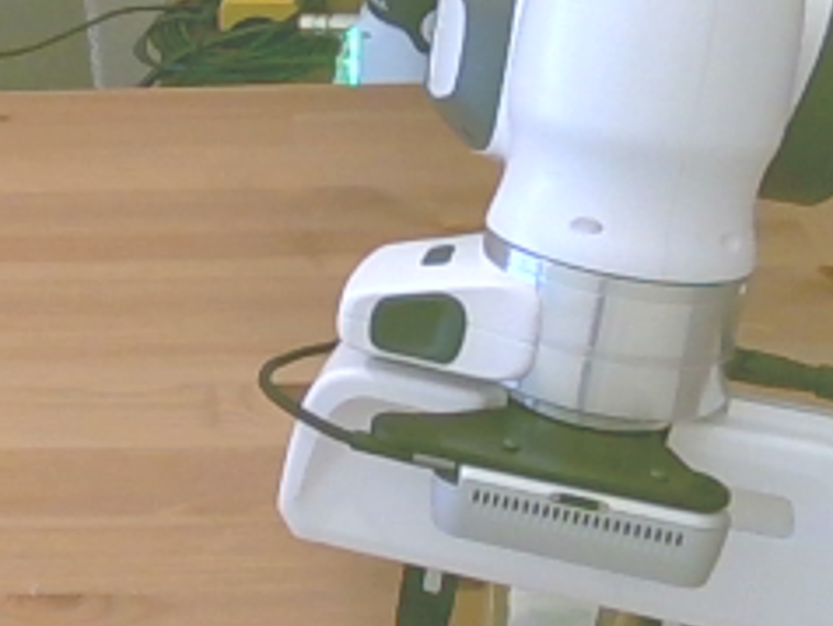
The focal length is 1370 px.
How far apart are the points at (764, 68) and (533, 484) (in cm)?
15.8
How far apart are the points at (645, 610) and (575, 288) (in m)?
0.129
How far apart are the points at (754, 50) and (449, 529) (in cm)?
19.2
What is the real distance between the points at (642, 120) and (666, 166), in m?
0.016
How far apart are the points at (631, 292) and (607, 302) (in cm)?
0.8
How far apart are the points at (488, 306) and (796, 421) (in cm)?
11.0
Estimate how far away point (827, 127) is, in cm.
49.1
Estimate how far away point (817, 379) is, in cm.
44.6
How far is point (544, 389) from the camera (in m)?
0.433
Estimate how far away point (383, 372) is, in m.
0.461
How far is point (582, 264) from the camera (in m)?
0.428
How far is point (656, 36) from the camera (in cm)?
39.9
